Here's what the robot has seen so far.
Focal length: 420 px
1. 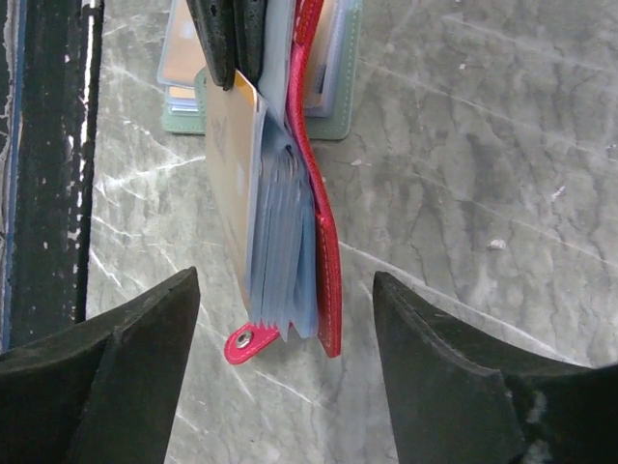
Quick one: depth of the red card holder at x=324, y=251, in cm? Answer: About 11.4cm.
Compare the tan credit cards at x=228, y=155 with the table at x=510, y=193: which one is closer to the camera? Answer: The tan credit cards.
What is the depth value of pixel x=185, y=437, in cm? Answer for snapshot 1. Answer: About 22.6cm.
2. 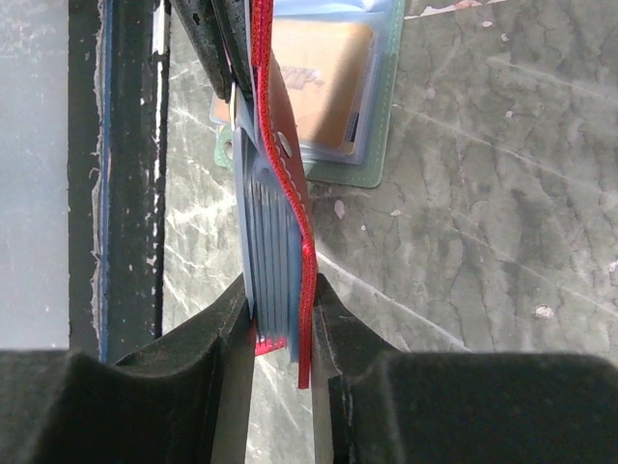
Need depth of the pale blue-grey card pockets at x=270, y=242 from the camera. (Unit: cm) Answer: About 11.1cm.
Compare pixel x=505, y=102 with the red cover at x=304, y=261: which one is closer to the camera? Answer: The red cover at x=304, y=261.
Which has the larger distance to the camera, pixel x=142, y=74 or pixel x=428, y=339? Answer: Pixel x=142, y=74.
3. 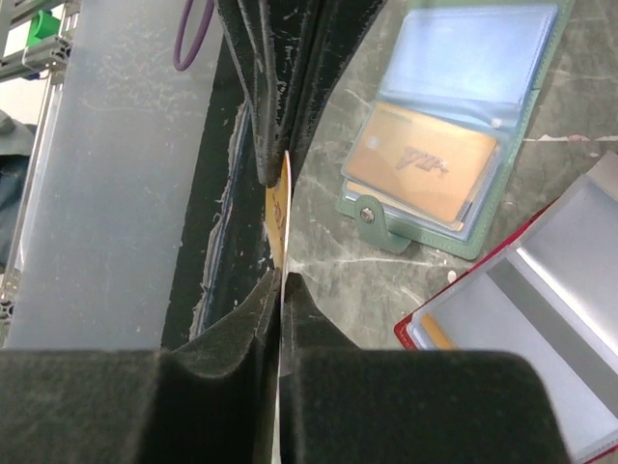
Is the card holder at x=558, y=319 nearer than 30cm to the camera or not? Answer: Yes.
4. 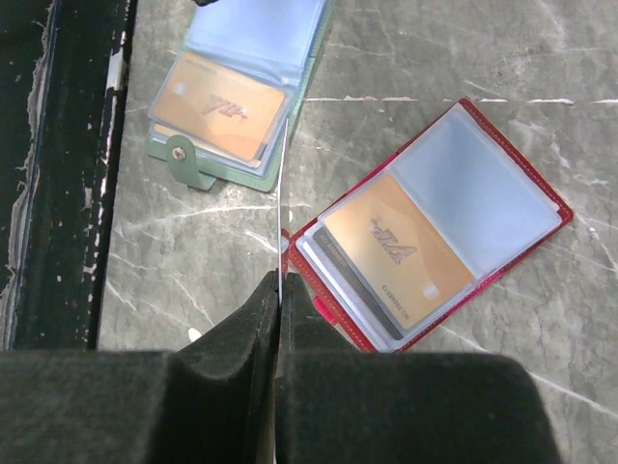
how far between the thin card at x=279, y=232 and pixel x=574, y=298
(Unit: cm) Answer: About 19.2cm.
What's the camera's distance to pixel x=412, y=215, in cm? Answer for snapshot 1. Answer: About 18.3cm.
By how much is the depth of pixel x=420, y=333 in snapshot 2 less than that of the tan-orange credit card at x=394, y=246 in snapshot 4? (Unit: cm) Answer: 8.3cm.
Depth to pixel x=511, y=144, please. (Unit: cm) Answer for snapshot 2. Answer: About 16.0cm.
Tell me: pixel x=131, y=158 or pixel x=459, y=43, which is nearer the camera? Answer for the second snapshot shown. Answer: Pixel x=459, y=43.
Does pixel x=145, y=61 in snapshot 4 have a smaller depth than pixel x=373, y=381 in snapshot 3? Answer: No.
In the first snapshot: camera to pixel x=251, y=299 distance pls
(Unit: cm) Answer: About 12.3cm.
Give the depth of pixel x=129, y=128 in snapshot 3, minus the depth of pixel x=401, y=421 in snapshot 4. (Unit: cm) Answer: 46.6cm.
